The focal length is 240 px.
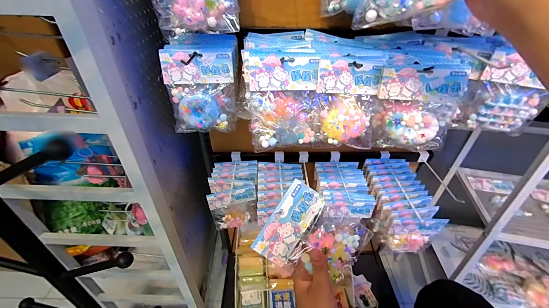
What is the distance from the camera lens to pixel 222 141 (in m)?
0.726

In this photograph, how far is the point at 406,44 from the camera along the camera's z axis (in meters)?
0.487

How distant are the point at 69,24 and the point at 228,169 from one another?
45.8cm

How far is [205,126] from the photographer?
0.484 metres

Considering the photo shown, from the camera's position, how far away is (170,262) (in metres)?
0.630

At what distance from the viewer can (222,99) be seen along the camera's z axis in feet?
1.591

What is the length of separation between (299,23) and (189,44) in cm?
24.4

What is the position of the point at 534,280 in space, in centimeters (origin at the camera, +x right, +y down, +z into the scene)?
(82.2, 40.0, 77.3)

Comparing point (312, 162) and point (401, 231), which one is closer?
point (401, 231)

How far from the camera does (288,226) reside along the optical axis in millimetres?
384

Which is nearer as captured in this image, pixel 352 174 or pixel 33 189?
pixel 33 189

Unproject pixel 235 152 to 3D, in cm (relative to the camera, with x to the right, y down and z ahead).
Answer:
(-11.6, -0.4, 72.5)

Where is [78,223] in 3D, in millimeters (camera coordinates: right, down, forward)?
(-677, 239, 846)

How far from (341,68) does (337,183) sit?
0.338m

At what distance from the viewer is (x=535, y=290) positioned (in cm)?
73.7

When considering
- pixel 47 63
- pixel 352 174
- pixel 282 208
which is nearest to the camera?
pixel 282 208

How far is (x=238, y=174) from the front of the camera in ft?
2.262

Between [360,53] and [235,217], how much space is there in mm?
514

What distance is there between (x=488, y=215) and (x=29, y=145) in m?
1.448

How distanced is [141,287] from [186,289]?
30.3 cm

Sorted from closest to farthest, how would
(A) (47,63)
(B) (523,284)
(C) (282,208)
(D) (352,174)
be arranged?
1. (C) (282,208)
2. (A) (47,63)
3. (D) (352,174)
4. (B) (523,284)

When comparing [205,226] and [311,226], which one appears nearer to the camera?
[311,226]

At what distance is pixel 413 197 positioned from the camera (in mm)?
627
